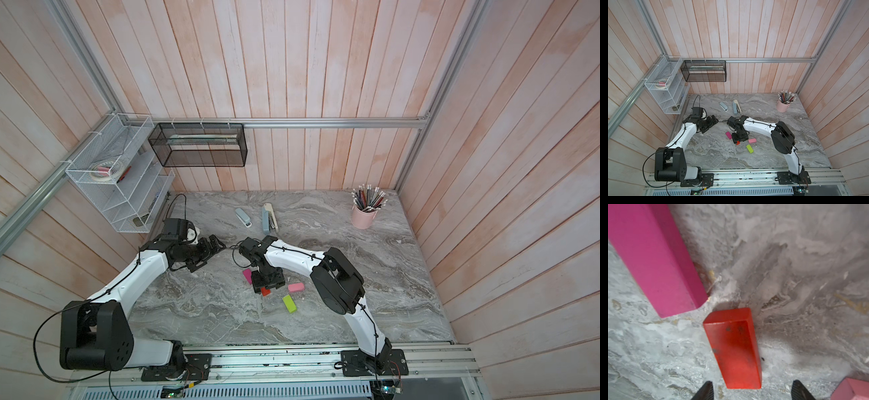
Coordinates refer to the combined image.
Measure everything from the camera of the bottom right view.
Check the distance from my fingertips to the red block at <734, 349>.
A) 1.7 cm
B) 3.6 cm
B) 3.6 cm

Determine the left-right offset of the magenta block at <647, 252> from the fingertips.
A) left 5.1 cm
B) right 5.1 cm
A) left 5.1 cm

